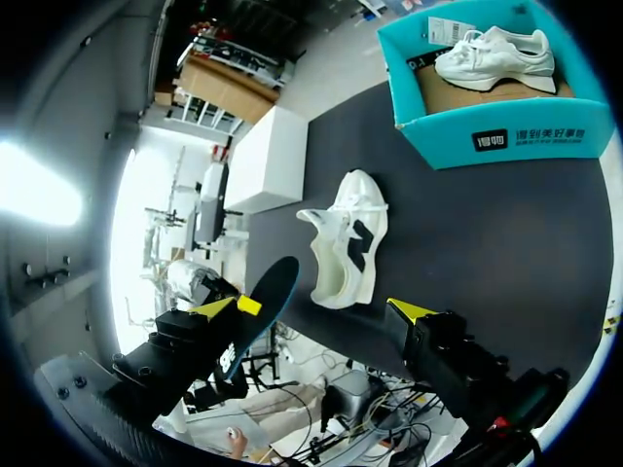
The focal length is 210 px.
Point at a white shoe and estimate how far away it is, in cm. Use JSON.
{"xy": [351, 228], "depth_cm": 37.4}
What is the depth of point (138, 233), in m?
3.16
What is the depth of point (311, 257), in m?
0.56
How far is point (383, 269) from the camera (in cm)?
39.2
